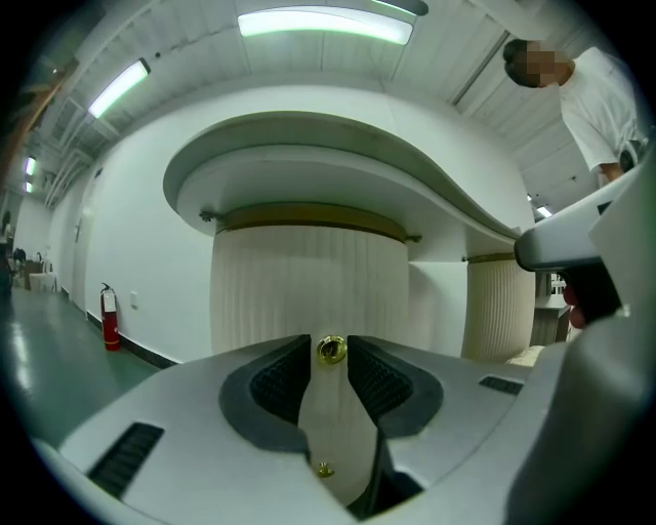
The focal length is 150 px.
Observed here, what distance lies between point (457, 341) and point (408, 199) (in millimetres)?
1023

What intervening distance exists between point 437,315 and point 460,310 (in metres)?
0.188

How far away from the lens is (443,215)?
169mm

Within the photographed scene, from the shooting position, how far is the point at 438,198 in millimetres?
146

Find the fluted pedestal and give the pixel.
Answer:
(278, 288)

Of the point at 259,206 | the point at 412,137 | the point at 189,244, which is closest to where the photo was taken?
the point at 259,206

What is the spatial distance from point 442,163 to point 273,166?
1252 mm

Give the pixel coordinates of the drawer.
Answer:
(333, 395)

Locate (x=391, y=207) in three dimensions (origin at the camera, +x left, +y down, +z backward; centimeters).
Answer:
(-6.9, -6.0, -16.3)

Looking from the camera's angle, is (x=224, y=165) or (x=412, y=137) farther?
(x=412, y=137)

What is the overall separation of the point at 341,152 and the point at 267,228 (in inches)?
3.99

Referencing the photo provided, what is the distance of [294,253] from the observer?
0.480ft

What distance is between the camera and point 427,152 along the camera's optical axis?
32.74 inches

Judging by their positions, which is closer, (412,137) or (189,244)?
(189,244)

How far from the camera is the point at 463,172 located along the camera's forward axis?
0.848 metres

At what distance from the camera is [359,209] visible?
0.554 feet

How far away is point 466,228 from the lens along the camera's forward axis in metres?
0.196

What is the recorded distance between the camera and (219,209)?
173 millimetres

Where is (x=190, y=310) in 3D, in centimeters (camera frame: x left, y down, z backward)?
(64.0, 22.7, -54.8)
